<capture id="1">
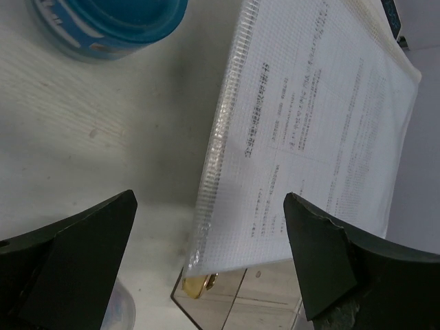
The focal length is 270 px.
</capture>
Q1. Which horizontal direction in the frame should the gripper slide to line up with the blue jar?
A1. Left

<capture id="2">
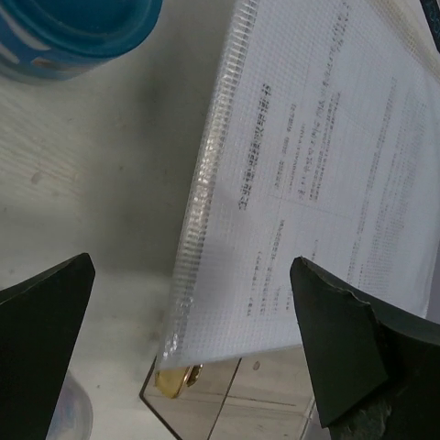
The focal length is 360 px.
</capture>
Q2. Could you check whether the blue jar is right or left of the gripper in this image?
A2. Left

